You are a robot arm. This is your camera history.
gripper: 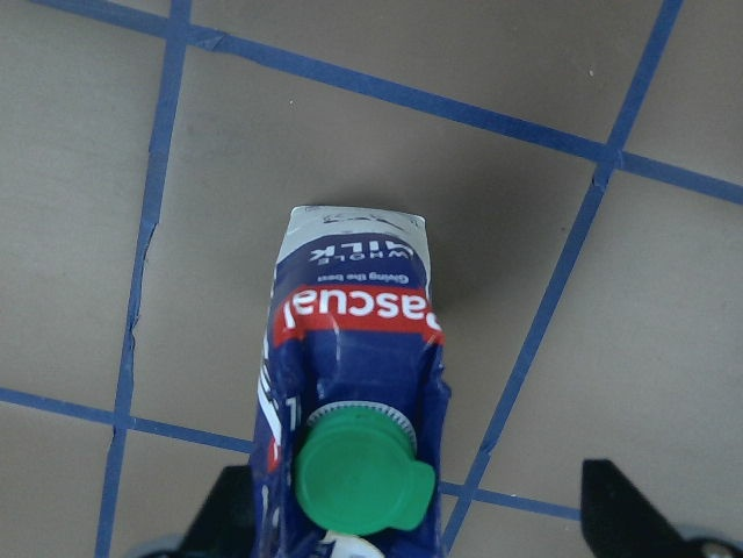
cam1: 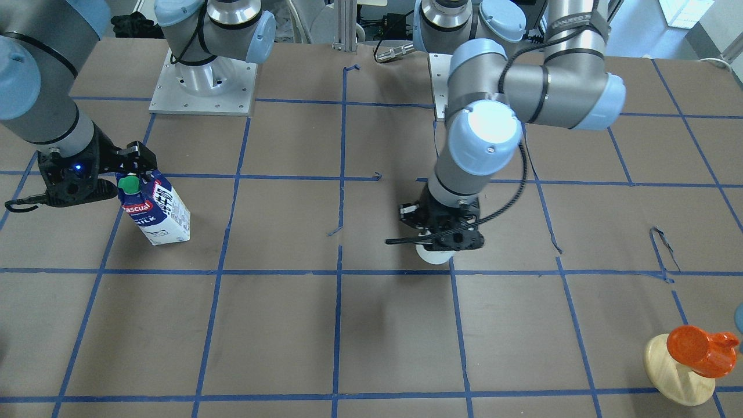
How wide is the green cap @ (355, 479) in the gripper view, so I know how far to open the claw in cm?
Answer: roughly 3.4 centimetres
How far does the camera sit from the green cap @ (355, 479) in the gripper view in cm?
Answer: roughly 13.3 centimetres
